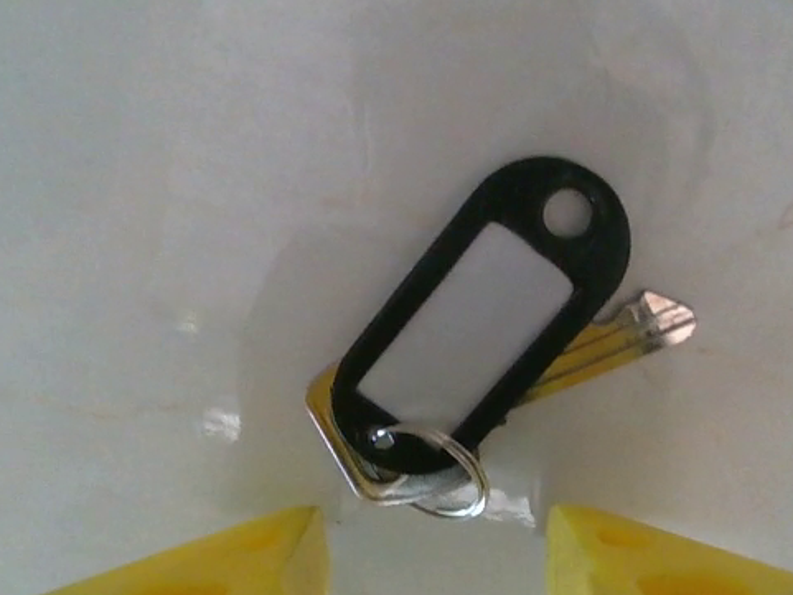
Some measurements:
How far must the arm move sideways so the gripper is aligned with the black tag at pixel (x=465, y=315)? Right by 0.4 centimetres
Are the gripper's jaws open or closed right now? Open
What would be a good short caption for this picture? Key with a black tag
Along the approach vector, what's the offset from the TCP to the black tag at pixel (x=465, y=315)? 0.8 centimetres
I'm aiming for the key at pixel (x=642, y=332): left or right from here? Right
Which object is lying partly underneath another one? The key, under the black tag
